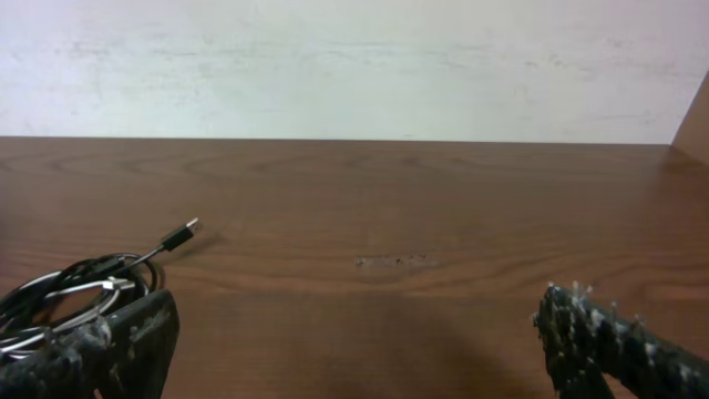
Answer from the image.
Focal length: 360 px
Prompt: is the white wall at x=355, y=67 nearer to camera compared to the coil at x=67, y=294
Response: No

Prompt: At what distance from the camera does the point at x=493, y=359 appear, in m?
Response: 0.266 m

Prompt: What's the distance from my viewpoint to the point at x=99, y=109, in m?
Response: 0.588 m

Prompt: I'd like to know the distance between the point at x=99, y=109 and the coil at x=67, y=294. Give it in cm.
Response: 40.1 cm

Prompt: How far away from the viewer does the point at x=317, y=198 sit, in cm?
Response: 45.5 cm

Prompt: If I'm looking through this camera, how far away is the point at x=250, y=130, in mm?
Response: 602 mm

